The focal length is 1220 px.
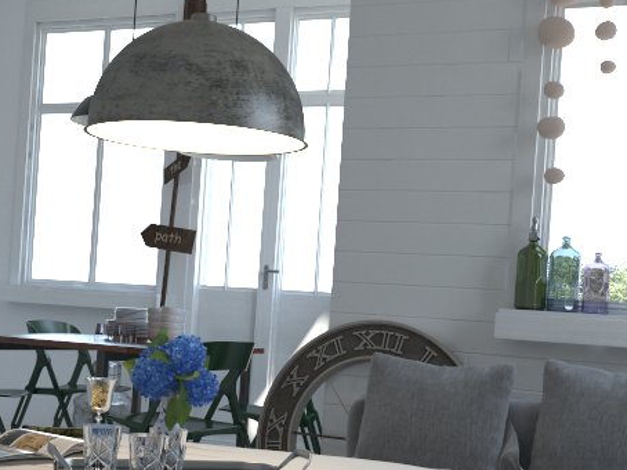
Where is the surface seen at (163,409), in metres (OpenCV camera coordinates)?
(-0.39, 0.46, 3.18)

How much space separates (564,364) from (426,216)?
3.54 ft

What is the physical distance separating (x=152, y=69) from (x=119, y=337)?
3307 centimetres

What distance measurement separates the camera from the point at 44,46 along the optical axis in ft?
32.1

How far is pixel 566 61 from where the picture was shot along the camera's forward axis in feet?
18.5

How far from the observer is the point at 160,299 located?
8.80 m

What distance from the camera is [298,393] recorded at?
5.86 meters

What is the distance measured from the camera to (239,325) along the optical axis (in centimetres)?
883

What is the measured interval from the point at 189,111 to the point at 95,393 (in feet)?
3.08

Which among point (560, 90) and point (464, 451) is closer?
point (464, 451)

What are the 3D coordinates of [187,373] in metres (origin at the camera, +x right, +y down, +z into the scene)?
(-0.33, 0.36, 3.17)

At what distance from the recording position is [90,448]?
114 inches

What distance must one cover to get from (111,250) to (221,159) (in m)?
1.59

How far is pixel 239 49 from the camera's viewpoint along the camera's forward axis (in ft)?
10.2

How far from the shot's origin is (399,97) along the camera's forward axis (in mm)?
5900

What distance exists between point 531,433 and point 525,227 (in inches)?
40.1

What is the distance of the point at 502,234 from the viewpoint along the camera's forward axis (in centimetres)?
563

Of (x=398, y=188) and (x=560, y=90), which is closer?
(x=560, y=90)

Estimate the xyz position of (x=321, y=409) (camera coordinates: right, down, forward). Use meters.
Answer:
(0.05, 1.22, 8.51)

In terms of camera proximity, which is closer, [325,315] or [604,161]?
[604,161]

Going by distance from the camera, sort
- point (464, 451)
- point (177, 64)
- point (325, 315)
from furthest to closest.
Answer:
point (325, 315)
point (464, 451)
point (177, 64)

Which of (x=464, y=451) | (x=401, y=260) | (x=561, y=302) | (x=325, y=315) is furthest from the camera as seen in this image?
(x=561, y=302)

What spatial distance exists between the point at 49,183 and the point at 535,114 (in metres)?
5.10
